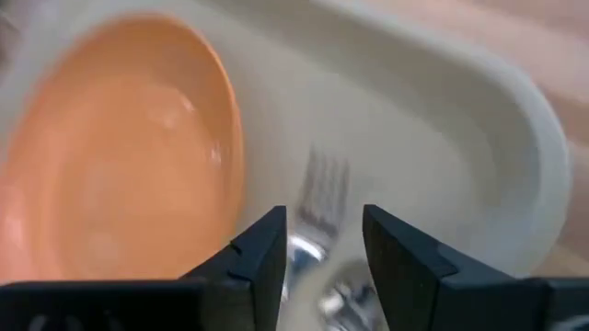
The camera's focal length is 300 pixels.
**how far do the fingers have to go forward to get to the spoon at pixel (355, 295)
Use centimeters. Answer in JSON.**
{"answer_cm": 2.8}

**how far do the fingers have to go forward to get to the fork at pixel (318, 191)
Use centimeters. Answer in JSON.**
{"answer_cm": 6.5}

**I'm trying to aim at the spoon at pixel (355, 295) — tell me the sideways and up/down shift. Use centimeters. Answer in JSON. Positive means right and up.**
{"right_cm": 1.9, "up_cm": -6.4}

